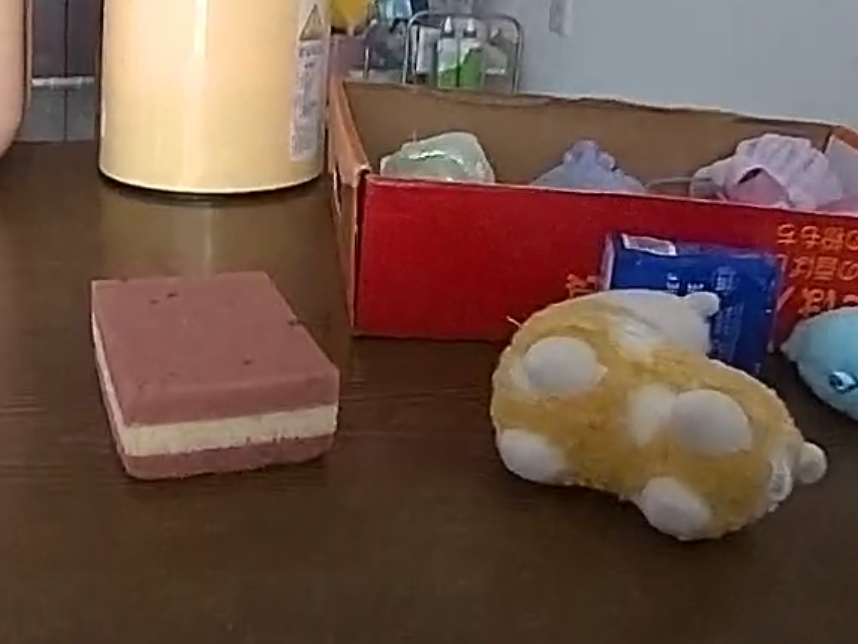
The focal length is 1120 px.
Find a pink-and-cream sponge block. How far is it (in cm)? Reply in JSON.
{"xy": [210, 375], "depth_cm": 35.9}
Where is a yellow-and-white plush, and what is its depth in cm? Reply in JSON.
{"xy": [647, 429], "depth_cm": 33.1}
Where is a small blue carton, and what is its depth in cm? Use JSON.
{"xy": [692, 274], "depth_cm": 44.1}
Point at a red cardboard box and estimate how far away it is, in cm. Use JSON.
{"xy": [485, 253], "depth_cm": 45.8}
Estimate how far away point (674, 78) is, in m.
1.679
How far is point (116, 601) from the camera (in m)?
0.296
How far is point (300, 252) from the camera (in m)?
0.568
